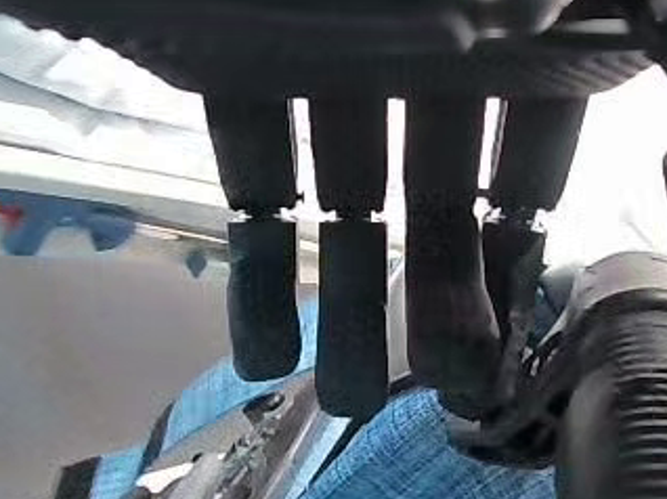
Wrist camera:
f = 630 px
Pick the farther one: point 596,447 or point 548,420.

point 548,420

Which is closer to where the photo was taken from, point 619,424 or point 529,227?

point 619,424

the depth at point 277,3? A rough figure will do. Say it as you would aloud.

six centimetres

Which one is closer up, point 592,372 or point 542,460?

point 592,372

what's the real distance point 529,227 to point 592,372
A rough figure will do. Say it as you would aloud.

five centimetres

